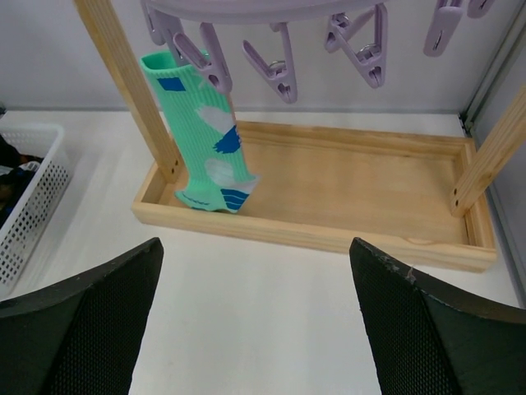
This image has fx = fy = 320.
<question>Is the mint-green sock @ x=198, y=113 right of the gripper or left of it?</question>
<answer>left</answer>
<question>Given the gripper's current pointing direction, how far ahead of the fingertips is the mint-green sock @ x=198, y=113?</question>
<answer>7.4 inches</answer>
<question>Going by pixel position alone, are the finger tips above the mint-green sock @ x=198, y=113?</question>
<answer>no</answer>
